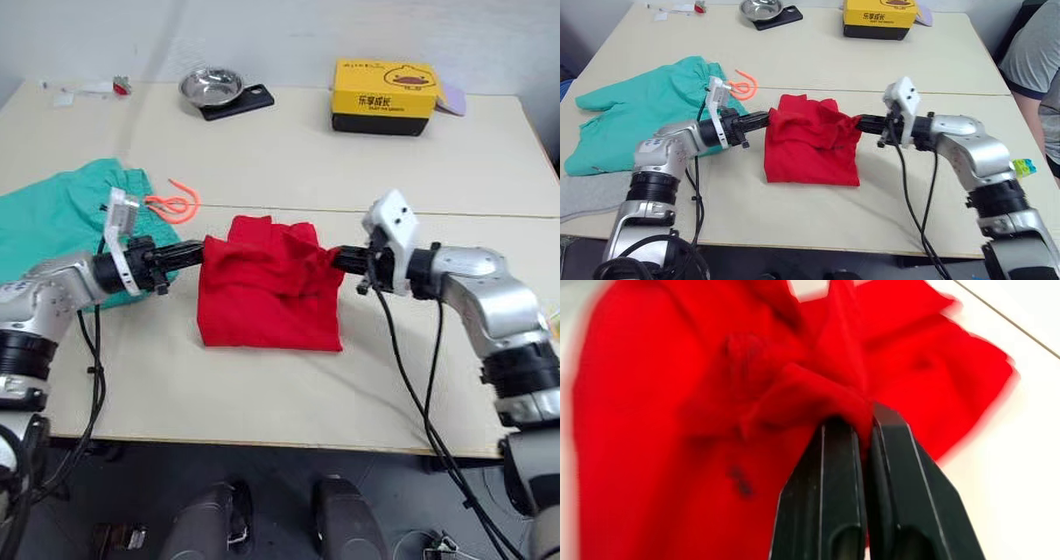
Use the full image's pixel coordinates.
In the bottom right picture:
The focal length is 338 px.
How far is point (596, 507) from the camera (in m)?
0.15
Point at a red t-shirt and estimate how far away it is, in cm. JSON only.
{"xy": [689, 434], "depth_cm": 16.1}
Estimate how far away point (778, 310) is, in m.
0.20
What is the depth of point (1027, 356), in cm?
21.5
